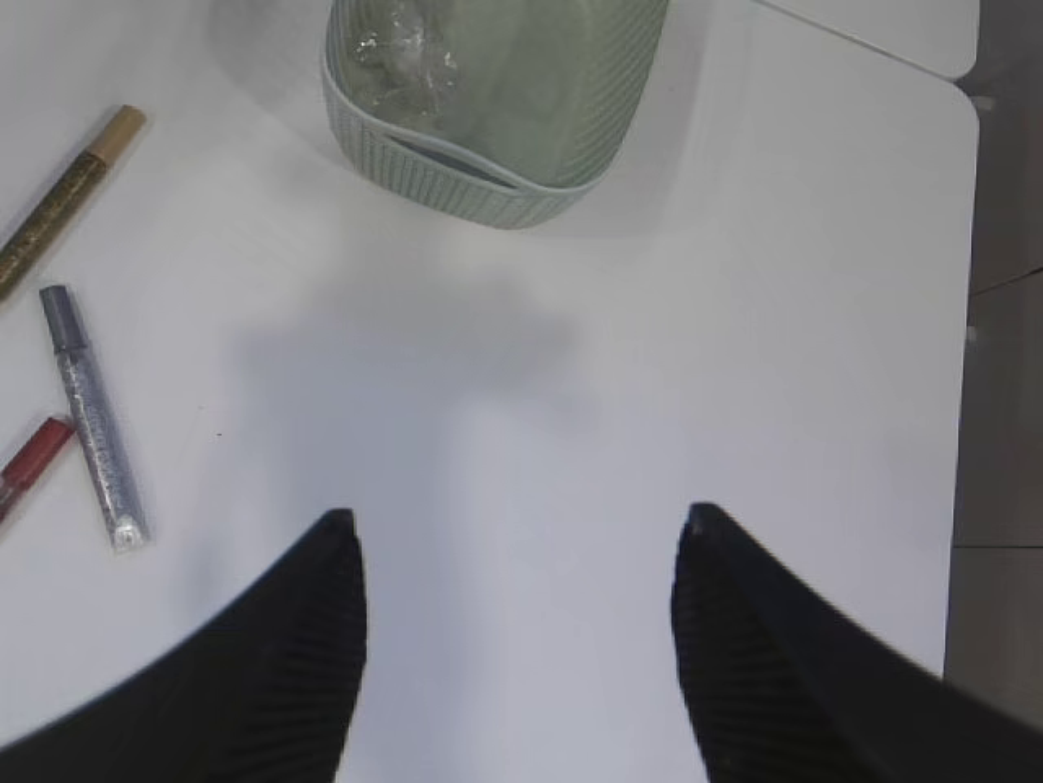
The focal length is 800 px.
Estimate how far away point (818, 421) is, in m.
0.492
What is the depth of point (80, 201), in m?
0.398
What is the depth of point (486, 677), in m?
0.408
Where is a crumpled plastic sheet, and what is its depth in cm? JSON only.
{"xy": [400, 49], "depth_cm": 42.5}
